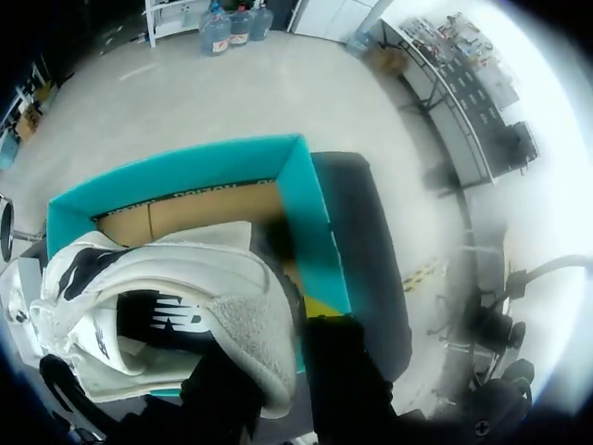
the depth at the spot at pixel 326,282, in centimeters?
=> Its depth is about 26.0 centimeters.
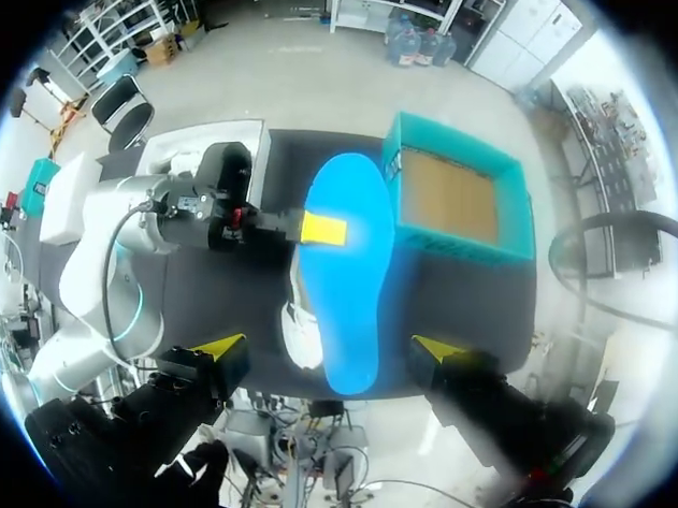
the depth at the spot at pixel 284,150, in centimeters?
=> Its depth is about 55.2 centimeters.
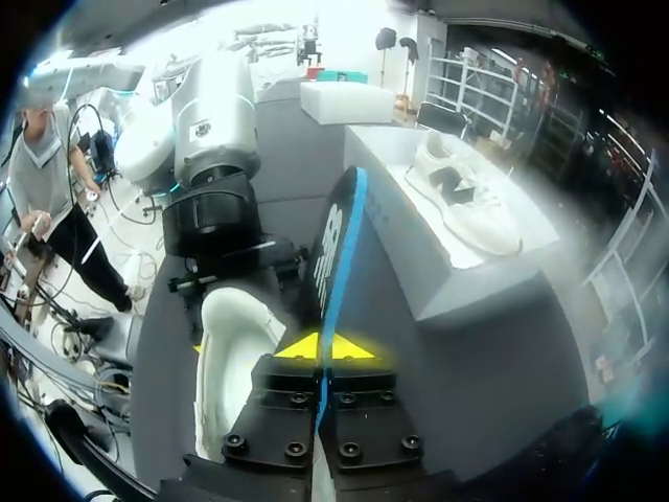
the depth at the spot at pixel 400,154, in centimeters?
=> Its depth is about 46.3 centimeters.
